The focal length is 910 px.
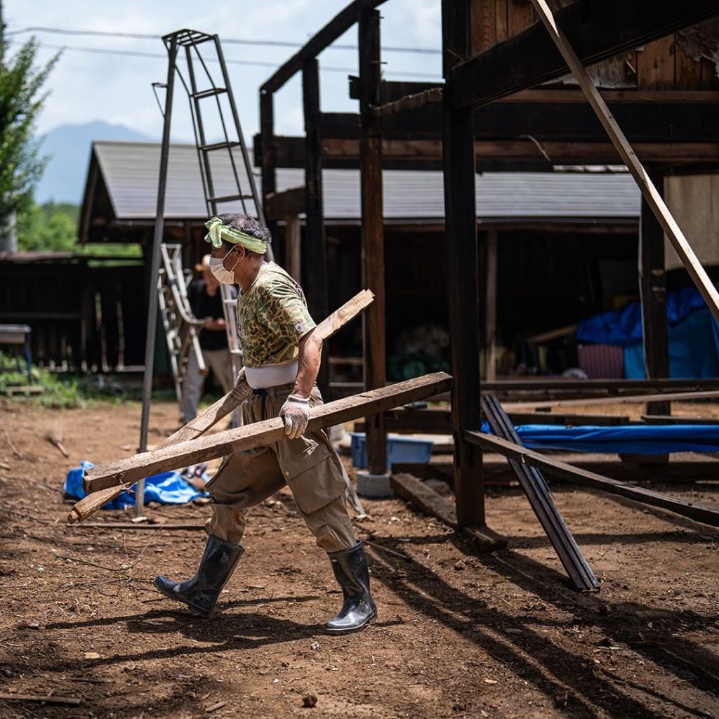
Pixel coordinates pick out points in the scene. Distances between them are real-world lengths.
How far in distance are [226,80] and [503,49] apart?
2416 mm

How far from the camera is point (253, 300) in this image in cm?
428

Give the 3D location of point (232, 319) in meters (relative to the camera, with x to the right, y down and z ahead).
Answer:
(-1.01, -0.32, 7.25)

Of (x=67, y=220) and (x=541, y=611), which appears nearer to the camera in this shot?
(x=541, y=611)

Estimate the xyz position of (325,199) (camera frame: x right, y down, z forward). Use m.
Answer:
(-0.60, -2.83, 16.00)

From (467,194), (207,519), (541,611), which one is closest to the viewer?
(541,611)

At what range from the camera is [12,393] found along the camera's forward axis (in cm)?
1391

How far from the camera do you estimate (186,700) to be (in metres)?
3.41

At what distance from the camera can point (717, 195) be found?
968 cm

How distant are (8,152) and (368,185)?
49.0ft

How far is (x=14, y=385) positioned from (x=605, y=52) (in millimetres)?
12728

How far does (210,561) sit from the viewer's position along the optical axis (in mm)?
4434

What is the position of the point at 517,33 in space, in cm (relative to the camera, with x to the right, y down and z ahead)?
(86, -177, 493)

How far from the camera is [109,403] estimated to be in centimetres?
1405

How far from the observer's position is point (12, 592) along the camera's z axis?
15.7 ft

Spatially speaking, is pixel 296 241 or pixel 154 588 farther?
pixel 296 241

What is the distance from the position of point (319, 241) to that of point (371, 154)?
3.58 ft

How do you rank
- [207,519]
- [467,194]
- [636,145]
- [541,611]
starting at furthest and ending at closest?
[636,145]
[207,519]
[467,194]
[541,611]

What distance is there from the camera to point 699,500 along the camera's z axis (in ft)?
22.6

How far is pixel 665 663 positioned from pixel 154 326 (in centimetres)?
413

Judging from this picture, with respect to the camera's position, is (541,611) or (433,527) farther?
(433,527)

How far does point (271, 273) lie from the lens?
433 centimetres

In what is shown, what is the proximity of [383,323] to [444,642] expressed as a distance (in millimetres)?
3751
